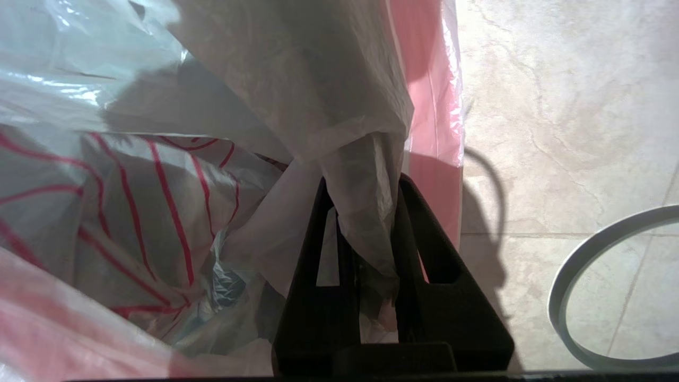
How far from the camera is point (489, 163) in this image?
0.383m

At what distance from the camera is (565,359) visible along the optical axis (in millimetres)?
483

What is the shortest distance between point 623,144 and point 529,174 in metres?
0.099

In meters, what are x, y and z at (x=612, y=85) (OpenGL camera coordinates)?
(0.277, 0.110, -0.343)

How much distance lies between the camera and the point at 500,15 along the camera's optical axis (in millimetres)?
328

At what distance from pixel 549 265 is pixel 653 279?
13.4 centimetres

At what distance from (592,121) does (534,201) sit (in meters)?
0.103

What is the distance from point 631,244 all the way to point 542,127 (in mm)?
196

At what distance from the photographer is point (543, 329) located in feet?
1.526

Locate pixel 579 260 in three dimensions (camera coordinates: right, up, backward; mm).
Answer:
(298, -83, -421)

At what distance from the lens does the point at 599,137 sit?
14.33 inches

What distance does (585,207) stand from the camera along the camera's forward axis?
15.55 inches

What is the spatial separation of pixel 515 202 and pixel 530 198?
1.7 centimetres

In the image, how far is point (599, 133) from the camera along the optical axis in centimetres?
36.2

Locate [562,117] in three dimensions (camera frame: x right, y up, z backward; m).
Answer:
(0.235, 0.081, -0.359)

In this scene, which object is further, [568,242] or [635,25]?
[568,242]

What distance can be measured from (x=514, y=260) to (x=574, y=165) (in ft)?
0.434

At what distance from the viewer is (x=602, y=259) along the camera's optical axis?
420 mm

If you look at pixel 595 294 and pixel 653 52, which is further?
pixel 595 294

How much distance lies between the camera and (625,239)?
0.407m
